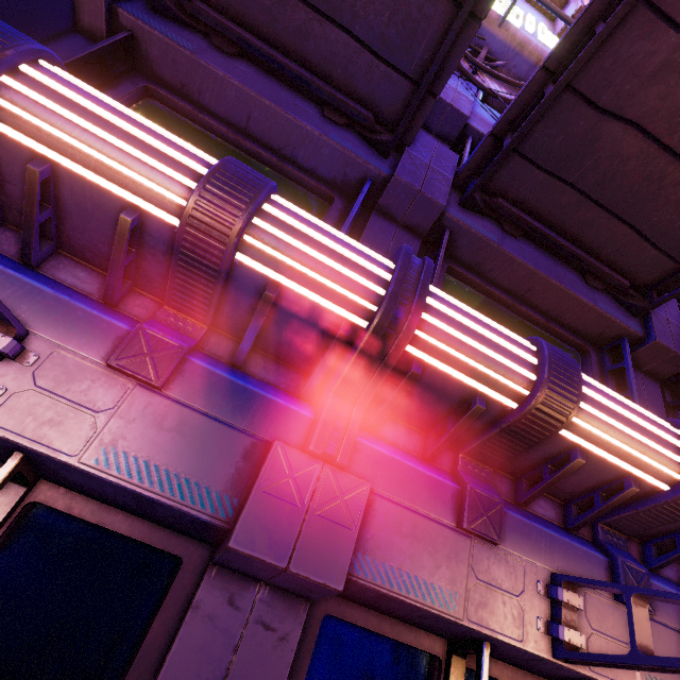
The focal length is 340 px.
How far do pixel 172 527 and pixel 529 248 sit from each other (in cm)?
601

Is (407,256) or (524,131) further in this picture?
(524,131)

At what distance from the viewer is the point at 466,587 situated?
2830 mm

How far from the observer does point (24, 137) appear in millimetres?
2355

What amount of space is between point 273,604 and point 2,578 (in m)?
1.90

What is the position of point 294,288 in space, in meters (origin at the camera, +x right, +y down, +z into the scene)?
(-0.36, -0.41, 2.69)

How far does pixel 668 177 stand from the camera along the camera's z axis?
458 cm

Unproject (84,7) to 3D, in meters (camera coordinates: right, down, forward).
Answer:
(-3.21, -4.17, 4.27)

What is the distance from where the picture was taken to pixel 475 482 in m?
3.22

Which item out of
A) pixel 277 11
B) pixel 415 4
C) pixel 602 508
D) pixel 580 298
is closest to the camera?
pixel 602 508

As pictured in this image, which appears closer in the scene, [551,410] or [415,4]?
[551,410]

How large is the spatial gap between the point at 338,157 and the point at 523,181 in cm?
280

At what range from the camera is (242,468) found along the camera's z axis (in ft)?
8.48

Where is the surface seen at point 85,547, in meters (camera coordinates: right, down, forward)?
(-1.95, 1.59, 2.60)

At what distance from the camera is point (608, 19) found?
11.5ft

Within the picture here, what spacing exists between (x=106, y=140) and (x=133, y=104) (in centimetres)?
310

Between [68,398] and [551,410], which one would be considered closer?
[68,398]

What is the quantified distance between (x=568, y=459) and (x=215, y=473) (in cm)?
323

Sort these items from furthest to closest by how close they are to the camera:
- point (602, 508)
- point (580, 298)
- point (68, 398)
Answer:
point (580, 298), point (602, 508), point (68, 398)

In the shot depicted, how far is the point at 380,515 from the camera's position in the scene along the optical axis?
2.82 m

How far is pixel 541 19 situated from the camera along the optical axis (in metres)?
8.05

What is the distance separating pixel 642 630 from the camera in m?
2.47

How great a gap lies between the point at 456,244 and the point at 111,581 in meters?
5.59
